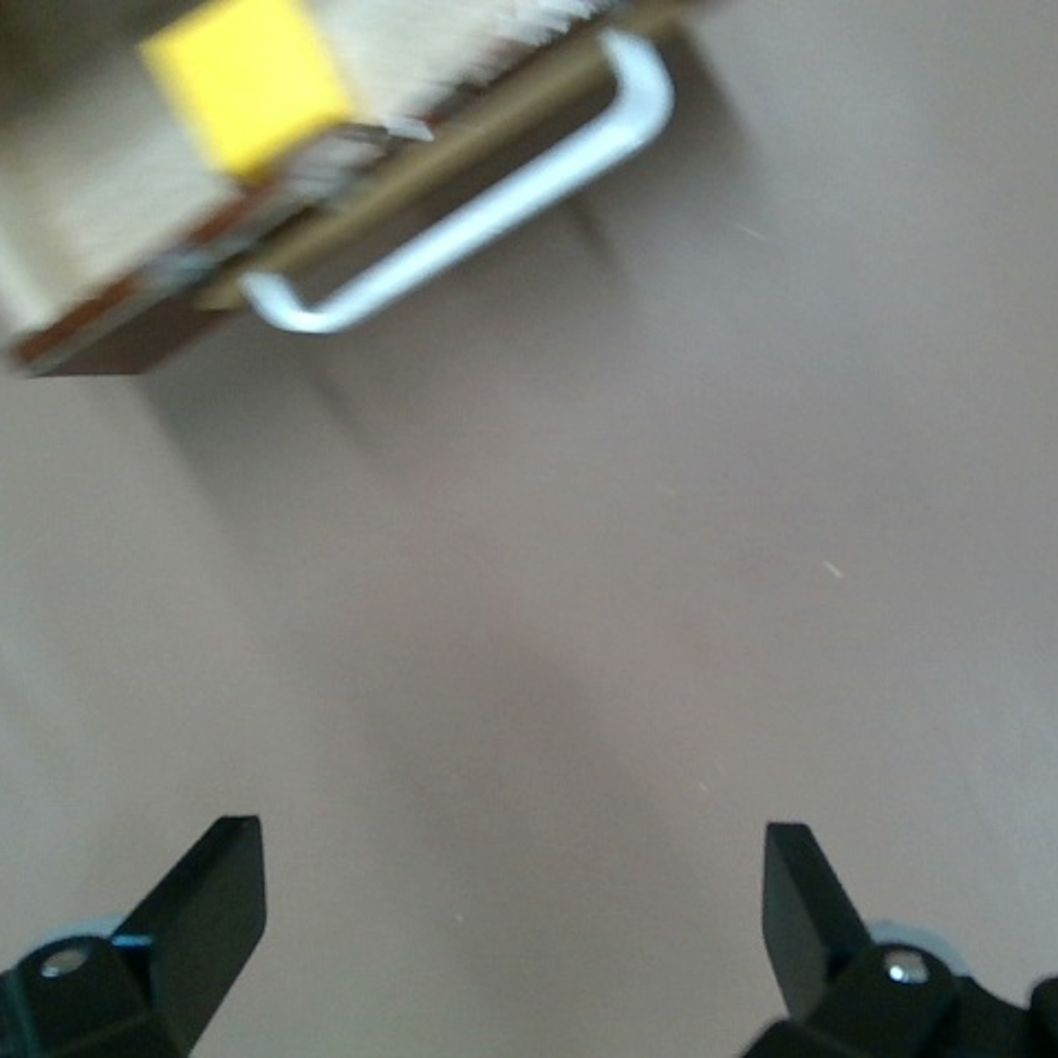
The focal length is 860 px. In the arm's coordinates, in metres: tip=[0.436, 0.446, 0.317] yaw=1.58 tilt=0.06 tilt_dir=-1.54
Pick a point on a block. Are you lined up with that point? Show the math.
Block: at (245, 76)
Spot straight below the gripper: (588, 569)
Gap right in the image: about -0.109 m
Gap up in the image: about 0.202 m
Image right, in the arm's axes = (cos(yaw), sin(yaw)) = (cos(1.58), sin(1.58)) = (-0.009, 1.000)
Image up, in the arm's axes = (-sin(yaw), cos(yaw)) = (-1.000, -0.009)
Move = gap right * image right + gap up * image up = -0.109 * (-0.009, 1.000) + 0.202 * (-1.000, -0.009) = (-0.201, -0.111) m
Target = tip + move = (0.436, 0.446) + (-0.201, -0.111) = (0.235, 0.335) m
Distance to move = sqrt((-0.201)^2 + (-0.111)^2) = 0.230 m
Lined up (within 0.02 m)? 0.230 >= 0.02, so no
